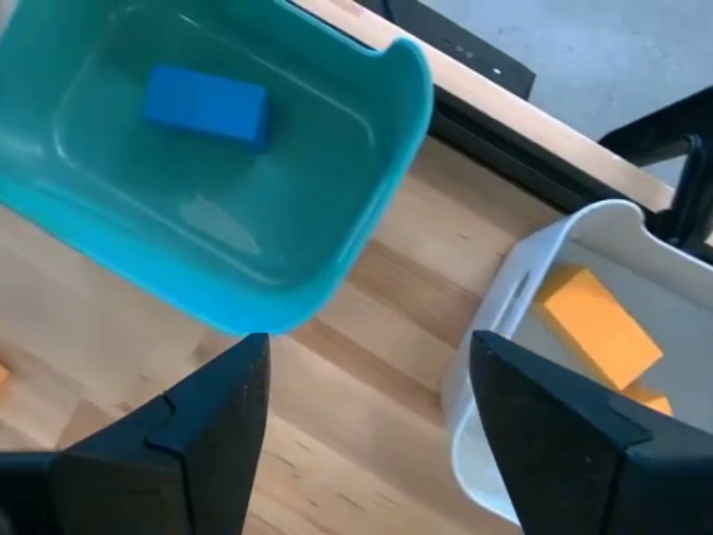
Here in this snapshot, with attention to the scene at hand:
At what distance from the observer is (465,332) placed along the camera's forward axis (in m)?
0.287

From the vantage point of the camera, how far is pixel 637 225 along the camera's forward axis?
0.710 ft

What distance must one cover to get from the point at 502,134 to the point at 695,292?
0.437 ft

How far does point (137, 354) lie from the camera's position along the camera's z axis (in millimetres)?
282

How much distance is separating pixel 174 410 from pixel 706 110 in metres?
0.307

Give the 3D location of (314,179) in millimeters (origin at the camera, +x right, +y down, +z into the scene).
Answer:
(-25, -51, 276)

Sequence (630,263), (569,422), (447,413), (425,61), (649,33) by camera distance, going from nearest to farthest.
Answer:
(569,422) < (425,61) < (447,413) < (630,263) < (649,33)

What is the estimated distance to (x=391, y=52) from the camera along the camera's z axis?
0.698 ft

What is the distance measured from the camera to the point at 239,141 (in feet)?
0.821

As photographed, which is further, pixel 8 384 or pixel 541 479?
pixel 8 384

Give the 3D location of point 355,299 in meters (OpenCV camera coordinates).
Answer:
(-0.001, 0.019, 0.286)

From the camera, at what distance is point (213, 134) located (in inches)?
9.71

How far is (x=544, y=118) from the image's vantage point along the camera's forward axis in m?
0.275

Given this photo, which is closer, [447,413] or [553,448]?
[553,448]

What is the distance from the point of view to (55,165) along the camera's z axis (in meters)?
0.269

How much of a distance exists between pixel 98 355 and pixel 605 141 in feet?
1.239

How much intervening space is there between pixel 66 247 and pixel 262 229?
0.397ft
